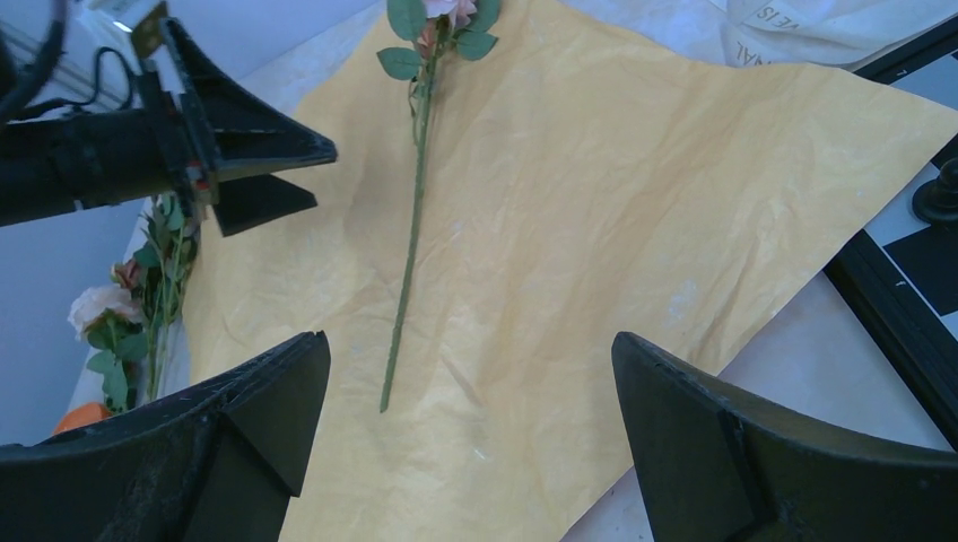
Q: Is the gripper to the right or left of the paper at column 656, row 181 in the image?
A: left
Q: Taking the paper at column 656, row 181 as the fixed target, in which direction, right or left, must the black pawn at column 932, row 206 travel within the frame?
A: left
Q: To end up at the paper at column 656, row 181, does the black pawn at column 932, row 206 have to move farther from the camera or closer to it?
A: farther
